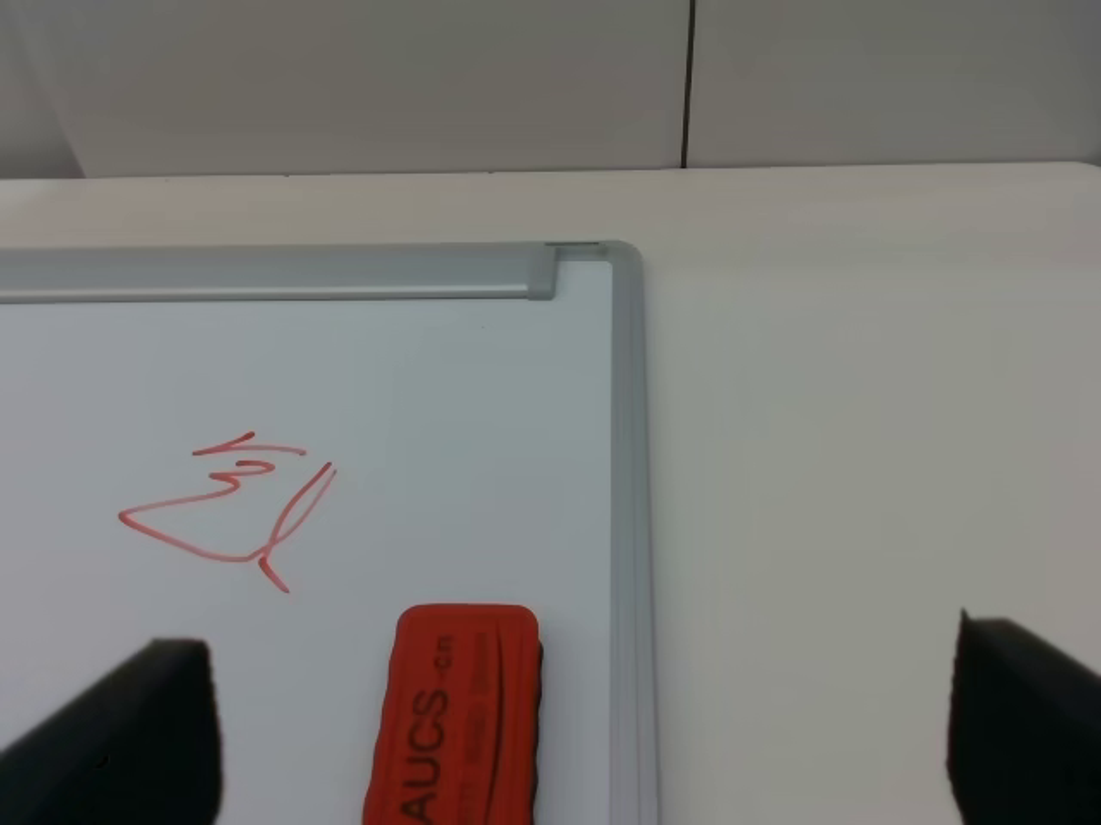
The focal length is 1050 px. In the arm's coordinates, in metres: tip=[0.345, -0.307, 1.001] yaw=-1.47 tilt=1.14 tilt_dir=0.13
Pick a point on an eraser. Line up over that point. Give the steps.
Eraser: at (451, 712)
Where the gripper would land: below the image
Error right in the image ≈ -0.046 m
Error up in the image ≈ 0.122 m
Image right, in the arm's axes = (cos(yaw), sin(yaw)) = (cos(-1.47), sin(-1.47)) = (0.101, -0.995)
Image up, in the arm's axes = (-sin(yaw), cos(yaw)) = (0.995, 0.101)
Move = error right * image right + error up * image up = -0.046 * (0.101, -0.995) + 0.122 * (0.995, 0.101) = (0.117, 0.058) m
New position = tip + move = (0.345, -0.307) + (0.117, 0.058) = (0.462, -0.249) m
Distance to move = sqrt(0.117^2 + 0.058^2) = 0.131 m
Lined up already (within 0.02 m)? 0.131 >= 0.02, so no
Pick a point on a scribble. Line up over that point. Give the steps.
Scribble: at (262, 557)
Where the gripper would land: below the image
Error right in the image ≈ -0.138 m
Error up in the image ≈ 0.214 m
Image right, in the arm's axes = (cos(yaw), sin(yaw)) = (cos(-1.47), sin(-1.47)) = (0.101, -0.995)
Image up, in the arm's axes = (-sin(yaw), cos(yaw)) = (0.995, 0.101)
Move = error right * image right + error up * image up = -0.138 * (0.101, -0.995) + 0.214 * (0.995, 0.101) = (0.199, 0.159) m
New position = tip + move = (0.345, -0.307) + (0.199, 0.159) = (0.544, -0.148) m
Distance to move = sqrt(0.199^2 + 0.159^2) = 0.255 m
Lined up already (within 0.02 m)? 0.255 >= 0.02, so no
